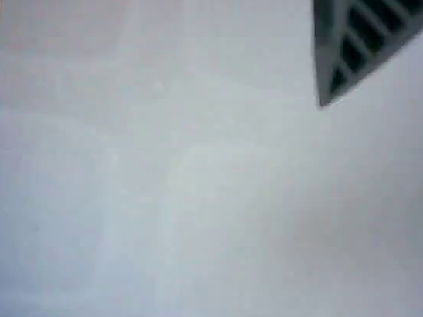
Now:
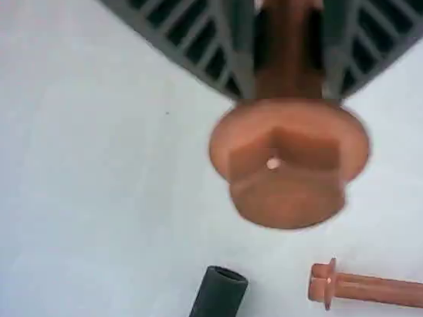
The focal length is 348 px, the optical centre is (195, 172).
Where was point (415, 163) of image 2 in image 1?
out of view
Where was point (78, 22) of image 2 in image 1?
out of view
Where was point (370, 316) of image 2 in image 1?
out of view
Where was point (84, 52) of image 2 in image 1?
out of view
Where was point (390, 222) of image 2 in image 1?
out of view
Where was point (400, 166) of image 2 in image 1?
out of view
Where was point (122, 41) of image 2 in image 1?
out of view
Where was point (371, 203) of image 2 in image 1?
out of view
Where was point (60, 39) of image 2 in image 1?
out of view
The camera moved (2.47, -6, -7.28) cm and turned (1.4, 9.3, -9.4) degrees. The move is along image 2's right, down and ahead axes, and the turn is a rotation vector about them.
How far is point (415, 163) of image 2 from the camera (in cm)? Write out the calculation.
In image 1: out of view, so can't triangulate
Depth ≈ 34.2 cm
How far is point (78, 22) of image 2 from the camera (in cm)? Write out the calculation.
In image 1: out of view, so can't triangulate
Depth ≈ 30.6 cm
